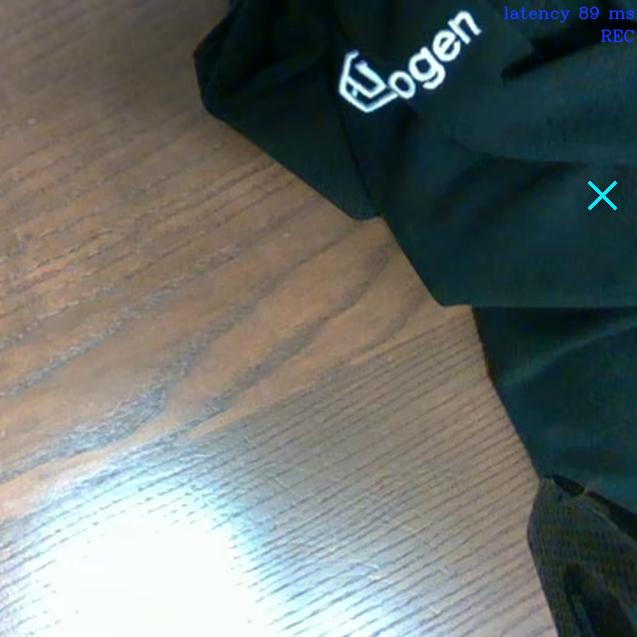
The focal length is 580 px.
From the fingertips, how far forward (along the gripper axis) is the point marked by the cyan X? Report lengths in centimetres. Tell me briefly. About 13.6 centimeters along the axis.
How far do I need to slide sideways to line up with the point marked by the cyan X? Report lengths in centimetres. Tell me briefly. Estimate: 13.0 centimeters to the right.
